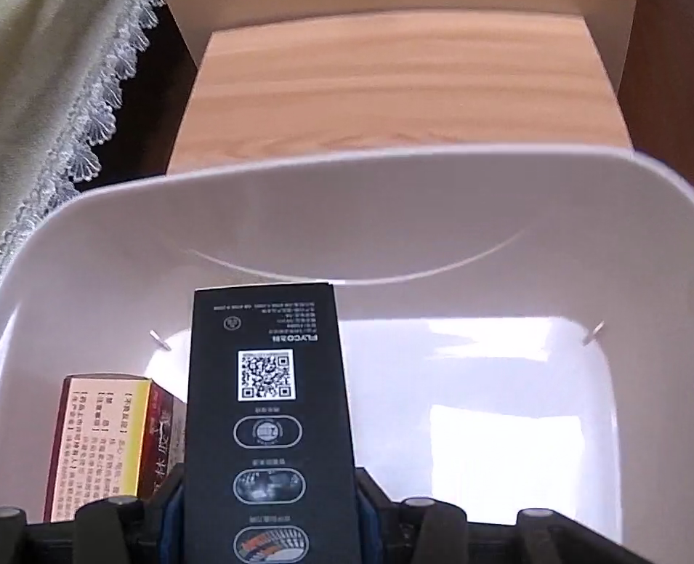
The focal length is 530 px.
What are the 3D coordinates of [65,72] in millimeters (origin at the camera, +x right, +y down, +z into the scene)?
(-278, -225, 473)

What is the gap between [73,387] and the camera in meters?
0.20

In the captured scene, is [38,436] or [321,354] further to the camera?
[38,436]

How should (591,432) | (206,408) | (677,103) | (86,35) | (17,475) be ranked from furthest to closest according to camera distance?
(677,103) > (86,35) > (591,432) > (17,475) > (206,408)

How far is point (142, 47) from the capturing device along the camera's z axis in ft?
1.97

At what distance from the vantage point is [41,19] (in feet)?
1.35

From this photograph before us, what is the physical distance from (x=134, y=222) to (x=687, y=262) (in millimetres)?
220

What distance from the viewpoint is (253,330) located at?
12.4 centimetres

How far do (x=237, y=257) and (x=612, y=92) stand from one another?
290mm

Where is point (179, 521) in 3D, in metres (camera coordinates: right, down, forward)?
(-0.032, 0.047, 0.095)

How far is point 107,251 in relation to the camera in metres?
0.22

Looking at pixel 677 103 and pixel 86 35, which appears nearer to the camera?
pixel 86 35

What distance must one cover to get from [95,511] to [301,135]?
30.7 centimetres

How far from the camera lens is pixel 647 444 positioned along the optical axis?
0.666ft

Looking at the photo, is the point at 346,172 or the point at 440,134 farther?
the point at 440,134

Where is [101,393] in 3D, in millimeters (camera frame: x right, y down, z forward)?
(-98, 44, 197)

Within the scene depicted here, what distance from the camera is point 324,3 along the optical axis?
409 mm

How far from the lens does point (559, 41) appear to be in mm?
369

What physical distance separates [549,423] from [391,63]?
0.27m

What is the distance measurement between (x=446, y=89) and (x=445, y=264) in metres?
0.17

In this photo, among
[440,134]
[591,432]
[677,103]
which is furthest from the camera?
[677,103]

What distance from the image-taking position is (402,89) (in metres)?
0.36
